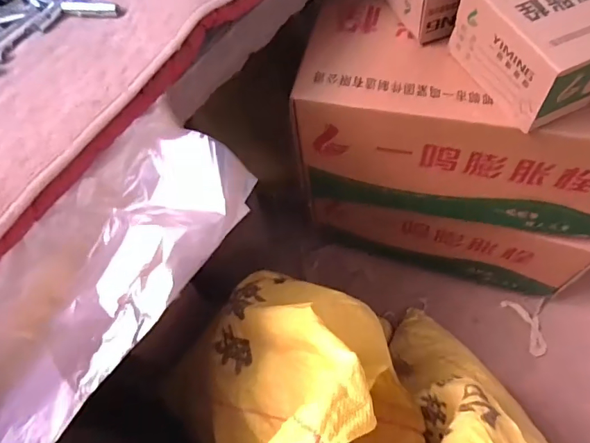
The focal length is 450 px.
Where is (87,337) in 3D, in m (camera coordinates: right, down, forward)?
(-0.128, 0.073, 0.306)

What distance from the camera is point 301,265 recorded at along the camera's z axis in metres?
0.74

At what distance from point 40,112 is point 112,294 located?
0.468ft

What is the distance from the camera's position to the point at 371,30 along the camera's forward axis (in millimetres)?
470

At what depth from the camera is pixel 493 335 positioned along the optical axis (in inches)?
25.64

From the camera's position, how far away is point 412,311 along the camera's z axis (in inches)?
26.67

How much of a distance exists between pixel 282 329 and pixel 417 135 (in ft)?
0.76

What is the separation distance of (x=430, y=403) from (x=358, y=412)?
183 millimetres

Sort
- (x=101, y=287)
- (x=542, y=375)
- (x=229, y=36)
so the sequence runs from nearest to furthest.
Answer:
(x=101, y=287), (x=229, y=36), (x=542, y=375)

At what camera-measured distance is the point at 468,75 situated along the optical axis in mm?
431

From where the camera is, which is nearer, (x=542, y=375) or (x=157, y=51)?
(x=157, y=51)

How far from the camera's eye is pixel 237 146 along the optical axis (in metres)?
0.67

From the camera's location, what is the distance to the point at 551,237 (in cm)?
54.1

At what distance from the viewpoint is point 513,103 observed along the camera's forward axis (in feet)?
1.27

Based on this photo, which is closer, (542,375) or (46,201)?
(46,201)

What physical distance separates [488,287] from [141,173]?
21.54 inches

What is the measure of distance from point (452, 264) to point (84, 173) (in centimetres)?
52.0

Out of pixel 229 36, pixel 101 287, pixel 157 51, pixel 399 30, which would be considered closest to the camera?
pixel 101 287

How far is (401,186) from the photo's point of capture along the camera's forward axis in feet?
1.69

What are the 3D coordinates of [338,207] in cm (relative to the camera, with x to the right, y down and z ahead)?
(6.5, -2.1, 63.4)

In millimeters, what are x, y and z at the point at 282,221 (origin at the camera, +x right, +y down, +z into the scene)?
(-16, 0, 724)

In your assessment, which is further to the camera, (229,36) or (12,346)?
(229,36)

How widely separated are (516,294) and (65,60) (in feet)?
2.15
